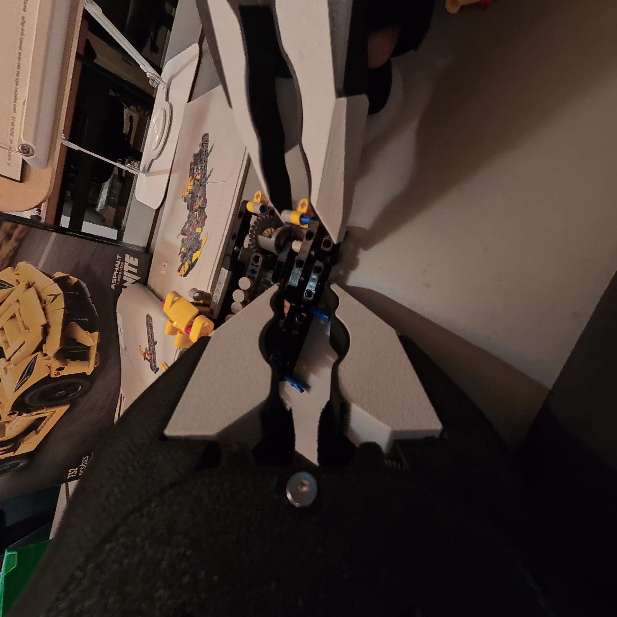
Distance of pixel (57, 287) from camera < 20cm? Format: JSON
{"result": false}
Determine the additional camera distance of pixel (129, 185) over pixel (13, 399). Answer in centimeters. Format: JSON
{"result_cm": 271.5}
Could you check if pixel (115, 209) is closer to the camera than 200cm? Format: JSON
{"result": false}
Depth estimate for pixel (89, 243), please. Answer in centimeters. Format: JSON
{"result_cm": 33.2}
